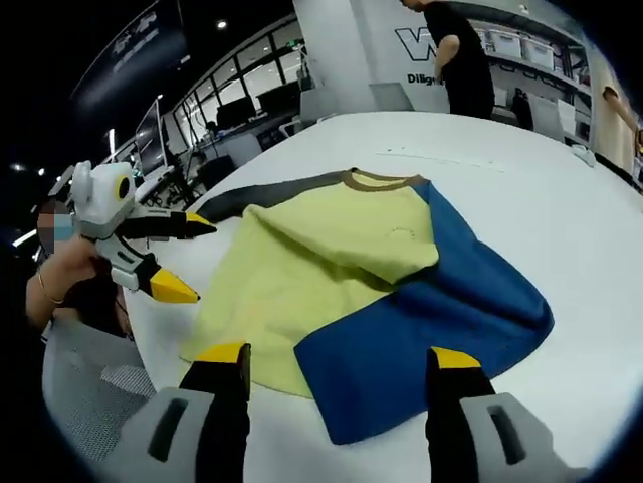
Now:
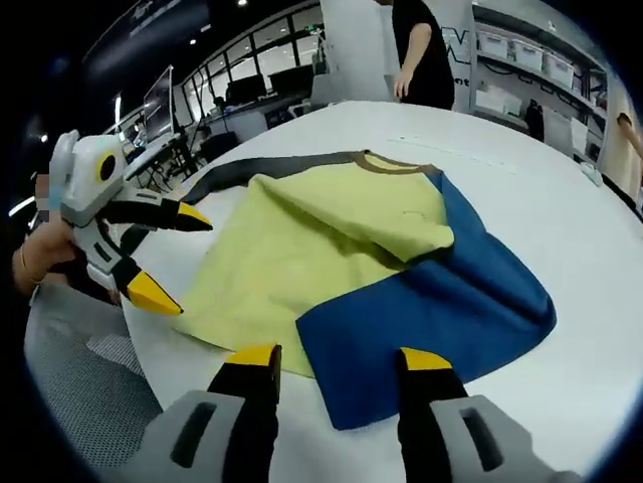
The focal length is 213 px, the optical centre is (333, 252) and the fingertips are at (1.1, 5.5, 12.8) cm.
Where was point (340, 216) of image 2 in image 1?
[327, 244]
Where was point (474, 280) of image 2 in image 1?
[464, 294]
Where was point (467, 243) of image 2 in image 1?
[454, 257]
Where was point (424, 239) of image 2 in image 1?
[408, 260]
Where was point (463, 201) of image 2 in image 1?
[451, 211]
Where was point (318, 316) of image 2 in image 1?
[314, 342]
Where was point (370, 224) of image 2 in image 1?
[356, 249]
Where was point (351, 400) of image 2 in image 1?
[349, 417]
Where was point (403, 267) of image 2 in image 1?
[391, 288]
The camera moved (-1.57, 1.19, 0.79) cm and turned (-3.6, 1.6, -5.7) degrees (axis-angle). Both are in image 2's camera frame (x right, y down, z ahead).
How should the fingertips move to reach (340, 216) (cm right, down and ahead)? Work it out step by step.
Match in image 1: (327, 244)
Lens distortion: small
Without the rotation = (327, 244) rotated by (3.6, -1.6, 5.7) degrees = (323, 230)
Shift in x = 323 − 340 = -17 px
Pixels from centre = 323 − 333 = -10 px
Depth = (focal length × move right − pixels from centre × move ahead) ÷ shift = (213 × (-1.57) − (-10) × 0.79) ÷ (-17) = (-334.41 − (-7.9)) ÷ (-17) = -326.51 ÷ (-17) = 19.2 cm
Right of the camera = (x − centre x) × depth ÷ focal length = (340 − 333) × 19.2 ÷ 213 = 0.6 cm
Down from the camera = (y − centre y) × depth ÷ focal length = (216 − 252) × 19.2 ÷ 213 = -3.2 cm
Offset = (right, down, depth) − fingertips = (0.6, -3.2, 19.2) − (1.1, 5.5, 12.8) = (-0.5, -8.7, 6.4) cm
Between the fingers? no
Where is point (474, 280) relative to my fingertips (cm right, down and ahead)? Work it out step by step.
Match in image 1: (464, 294)
Lens distortion: too large to triangulate
Depth ≈ 13.8 cm
Right of the camera ≈ 11.0 cm
Down from the camera ≈ 2.2 cm
Offset = (right, down, depth) − fingertips = (11.0, 2.2, 13.8) − (1.1, 5.5, 12.8) = (9.9, -3.3, 1.0) cm
Between the fingers? no
